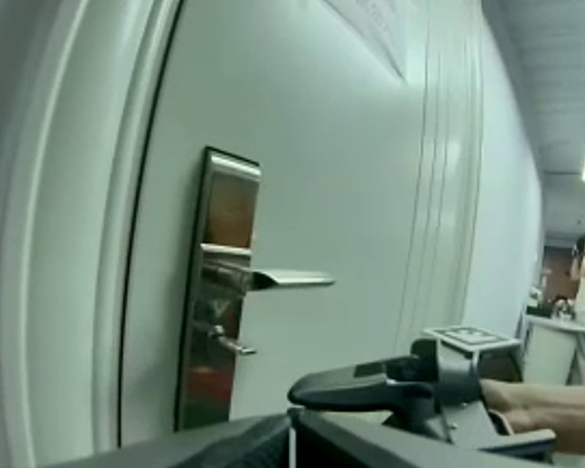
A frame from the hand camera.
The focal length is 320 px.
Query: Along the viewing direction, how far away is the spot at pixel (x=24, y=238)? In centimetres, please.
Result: Around 18.7 cm.
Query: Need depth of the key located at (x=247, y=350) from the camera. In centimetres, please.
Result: Somewhere near 35.3 cm.
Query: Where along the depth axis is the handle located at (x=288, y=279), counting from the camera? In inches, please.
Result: Roughly 12.4 in from the viewpoint.
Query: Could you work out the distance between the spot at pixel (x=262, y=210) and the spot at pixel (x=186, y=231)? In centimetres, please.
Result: Straight line: 9.7 cm.
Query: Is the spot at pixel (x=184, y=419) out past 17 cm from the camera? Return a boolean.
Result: true
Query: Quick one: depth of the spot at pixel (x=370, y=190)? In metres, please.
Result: Close to 0.529 m.
